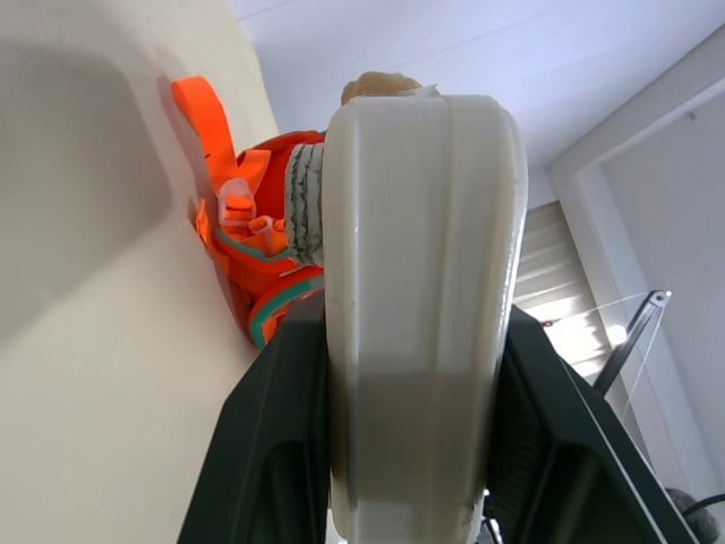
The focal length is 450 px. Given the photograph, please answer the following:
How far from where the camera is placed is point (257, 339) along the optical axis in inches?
10.53

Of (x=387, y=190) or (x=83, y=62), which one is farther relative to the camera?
(x=83, y=62)

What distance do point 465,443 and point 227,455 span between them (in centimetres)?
3.5

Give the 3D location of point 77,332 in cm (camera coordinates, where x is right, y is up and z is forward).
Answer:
(-9.3, -1.9, 14.5)

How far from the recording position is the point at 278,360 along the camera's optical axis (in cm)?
6.4

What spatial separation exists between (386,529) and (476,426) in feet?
0.083

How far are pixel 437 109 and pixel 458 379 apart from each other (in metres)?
0.039

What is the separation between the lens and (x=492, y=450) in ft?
0.229

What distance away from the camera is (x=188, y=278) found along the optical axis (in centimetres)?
22.5

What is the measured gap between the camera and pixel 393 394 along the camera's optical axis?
66 mm

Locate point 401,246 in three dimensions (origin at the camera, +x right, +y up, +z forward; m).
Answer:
(0.006, 0.004, 0.063)

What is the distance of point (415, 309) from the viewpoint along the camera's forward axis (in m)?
0.064

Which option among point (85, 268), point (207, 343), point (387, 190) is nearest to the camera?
point (387, 190)

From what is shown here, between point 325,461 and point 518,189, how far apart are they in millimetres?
48

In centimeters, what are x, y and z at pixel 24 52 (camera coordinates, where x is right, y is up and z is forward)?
(-12.0, 7.9, 15.8)

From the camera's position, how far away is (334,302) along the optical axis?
0.064 metres

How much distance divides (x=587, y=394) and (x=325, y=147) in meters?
0.050

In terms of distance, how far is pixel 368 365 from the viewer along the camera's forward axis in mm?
65

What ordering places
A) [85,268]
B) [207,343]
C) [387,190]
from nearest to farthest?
1. [387,190]
2. [85,268]
3. [207,343]

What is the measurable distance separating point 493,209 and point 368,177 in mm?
18

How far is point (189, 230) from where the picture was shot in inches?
9.45

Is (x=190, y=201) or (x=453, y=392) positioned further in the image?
(x=190, y=201)

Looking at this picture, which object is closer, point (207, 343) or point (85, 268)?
point (85, 268)
